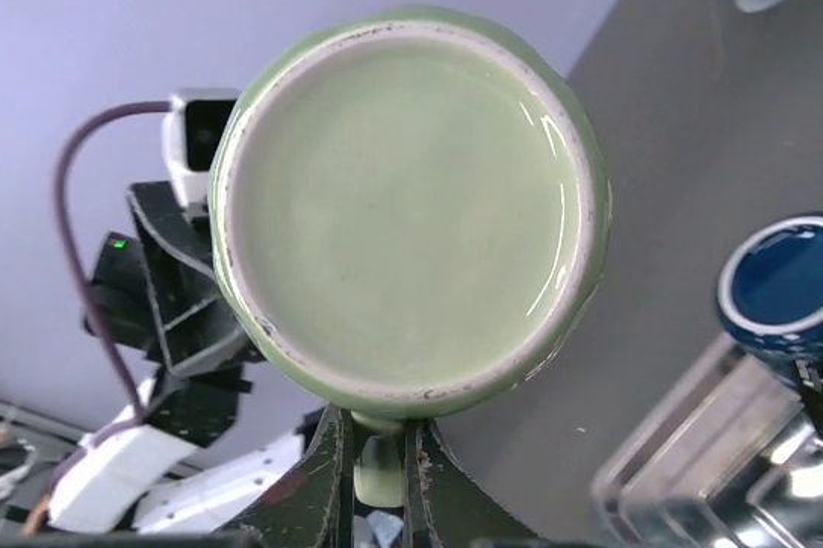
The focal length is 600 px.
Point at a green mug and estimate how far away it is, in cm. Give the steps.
Location: (410, 197)
Edge pixels: (341, 25), (475, 403)
Size in pixels = sqrt((475 - 341)^2 + (403 - 25)^2) = 401 px
Physical size: about 7.2 cm
Distance from the camera = focal length * physical size / size in pixels = 600 * 7.2 / 401 = 10.8 cm
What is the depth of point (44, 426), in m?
0.748
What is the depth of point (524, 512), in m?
0.499
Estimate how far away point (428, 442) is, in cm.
11.4
